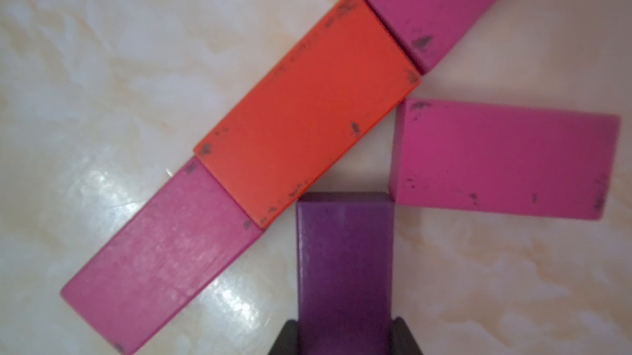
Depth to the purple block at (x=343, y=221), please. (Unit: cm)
8.2 centimetres
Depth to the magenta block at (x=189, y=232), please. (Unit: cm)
8.4 centimetres
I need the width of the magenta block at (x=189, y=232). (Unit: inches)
1.1 inches
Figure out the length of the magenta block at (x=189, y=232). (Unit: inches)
2.3 inches
